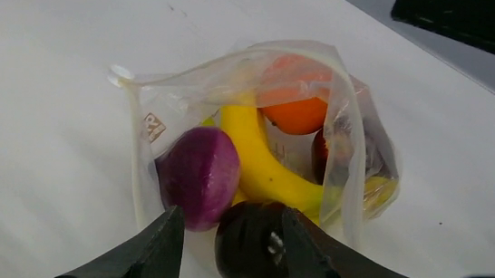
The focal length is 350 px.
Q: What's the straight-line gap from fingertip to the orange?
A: roughly 18.8 centimetres
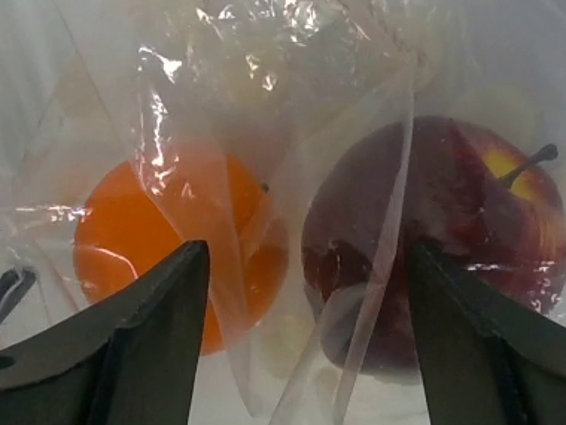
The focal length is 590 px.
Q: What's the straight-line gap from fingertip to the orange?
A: roughly 7.2 centimetres
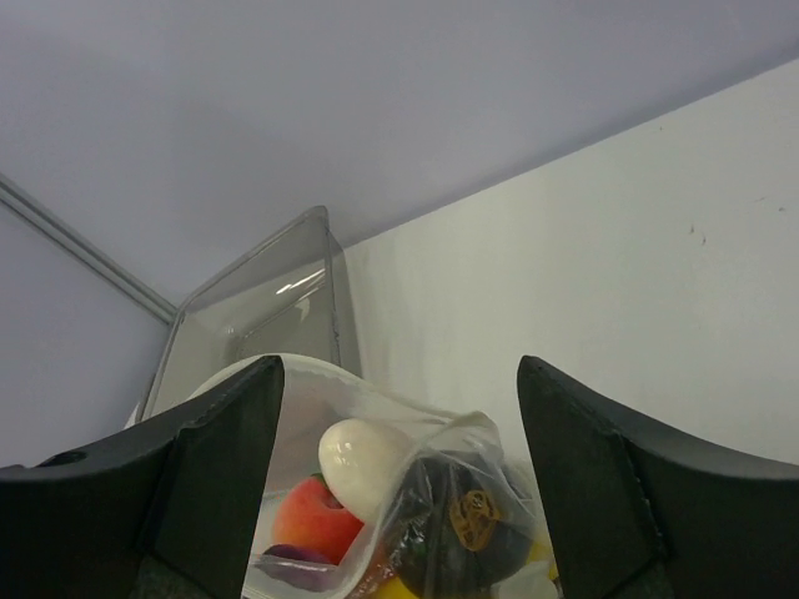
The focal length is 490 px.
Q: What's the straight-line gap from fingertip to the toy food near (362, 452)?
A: roughly 11.3 centimetres
